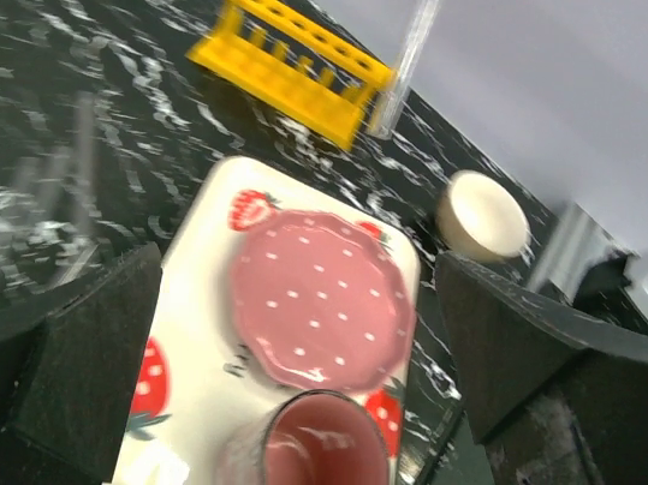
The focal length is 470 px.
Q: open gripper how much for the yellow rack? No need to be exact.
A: 116 mm
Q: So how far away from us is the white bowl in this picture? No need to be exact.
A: 596 mm
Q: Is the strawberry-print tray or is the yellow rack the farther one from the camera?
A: the yellow rack
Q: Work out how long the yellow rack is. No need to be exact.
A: 224 mm
